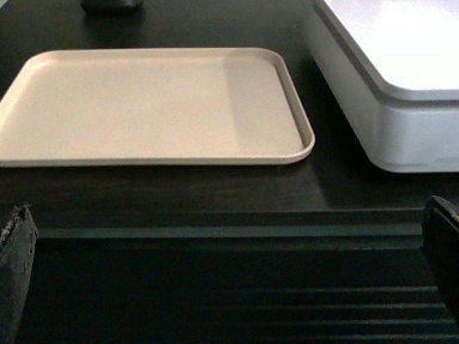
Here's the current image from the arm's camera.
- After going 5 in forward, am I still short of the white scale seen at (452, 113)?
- yes
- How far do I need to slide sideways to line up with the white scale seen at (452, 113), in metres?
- right by 0.19 m
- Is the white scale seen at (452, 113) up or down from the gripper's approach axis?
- down
